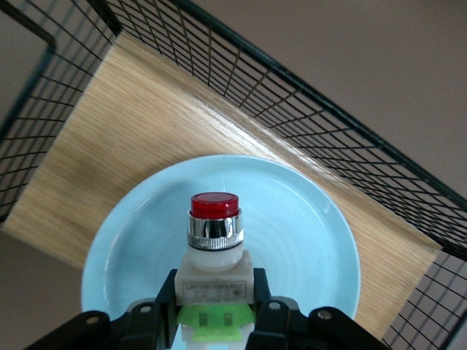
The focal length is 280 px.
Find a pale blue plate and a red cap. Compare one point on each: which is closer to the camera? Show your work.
Pale blue plate: pixel (299, 237), depth ≈ 21.0 cm
Red cap: pixel (211, 205), depth ≈ 13.7 cm
Depths: 13.7 < 21.0
Closer to the camera: red cap
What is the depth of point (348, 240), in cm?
20.1
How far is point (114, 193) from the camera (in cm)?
19.0
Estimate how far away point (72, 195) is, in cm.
18.6
